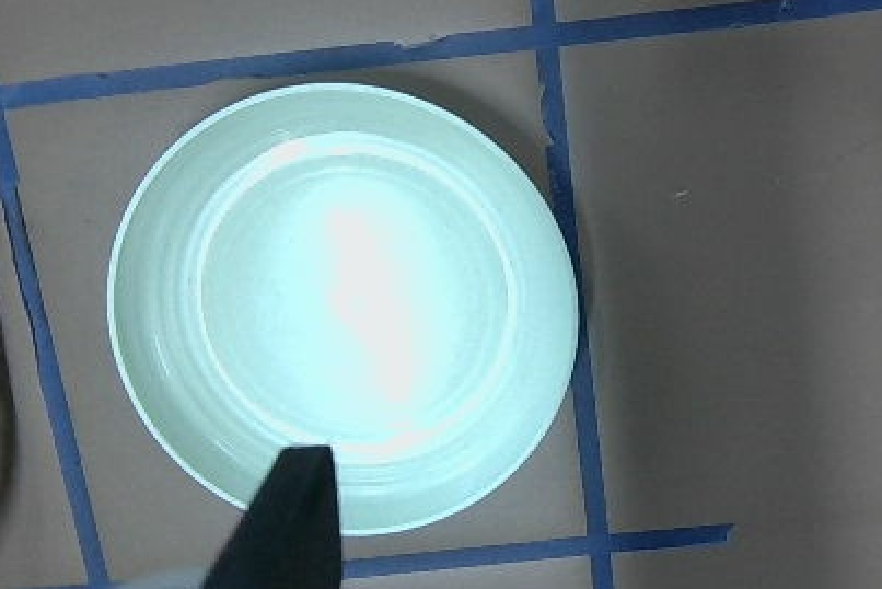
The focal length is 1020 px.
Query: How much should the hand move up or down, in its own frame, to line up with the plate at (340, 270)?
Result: 41 mm down.
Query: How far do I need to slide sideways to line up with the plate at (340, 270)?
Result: 117 mm left.
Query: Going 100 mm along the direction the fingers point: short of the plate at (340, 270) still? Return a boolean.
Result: True
